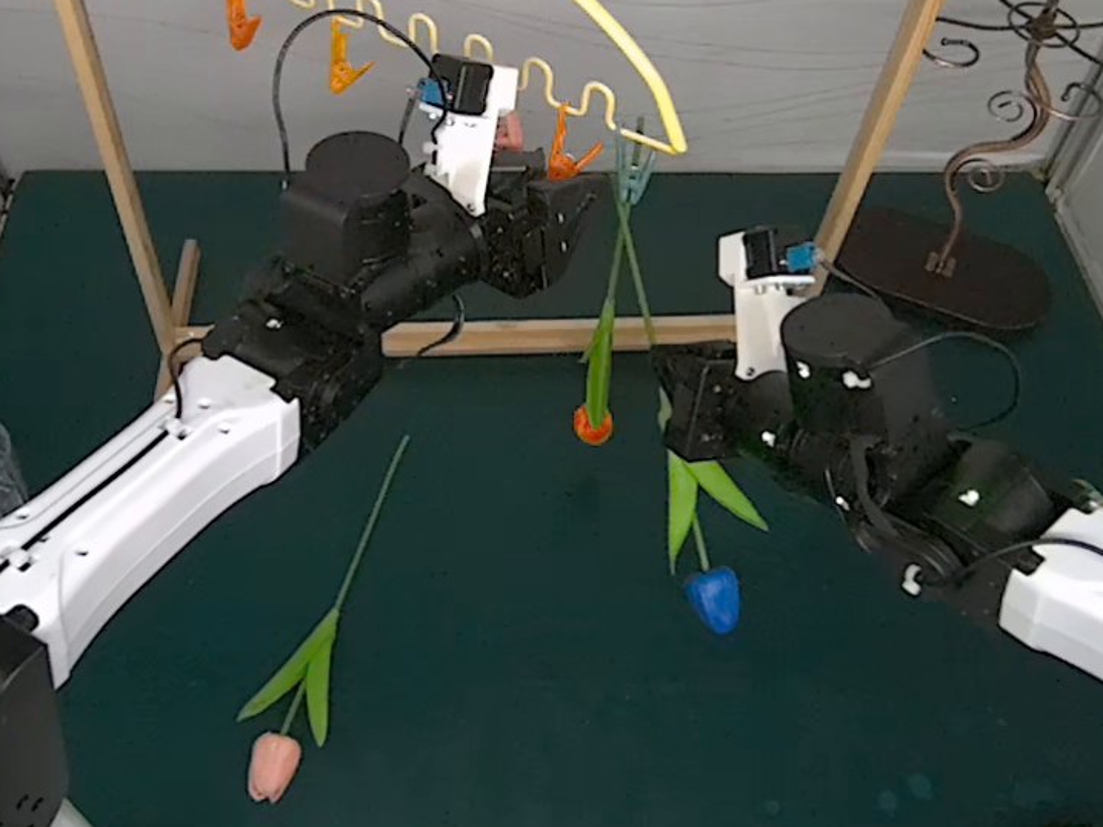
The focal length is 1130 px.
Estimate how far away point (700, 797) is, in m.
0.829
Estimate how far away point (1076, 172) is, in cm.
125.1
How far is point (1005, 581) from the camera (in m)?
0.528
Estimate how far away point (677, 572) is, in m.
0.742
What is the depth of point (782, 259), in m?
0.674
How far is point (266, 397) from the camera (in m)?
0.573
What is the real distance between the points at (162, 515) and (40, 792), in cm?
12.1
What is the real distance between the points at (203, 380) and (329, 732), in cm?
38.8
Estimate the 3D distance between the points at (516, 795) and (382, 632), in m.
0.162
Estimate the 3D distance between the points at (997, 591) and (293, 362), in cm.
36.7
